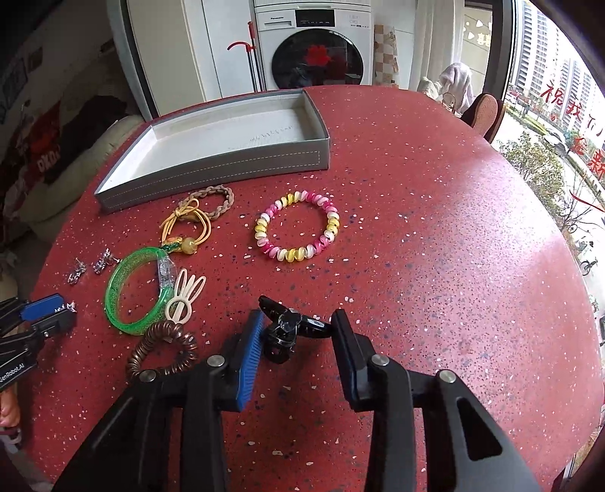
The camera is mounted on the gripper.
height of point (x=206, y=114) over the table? 18 millimetres.
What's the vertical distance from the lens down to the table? 139 millimetres.
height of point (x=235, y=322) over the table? 0 millimetres.
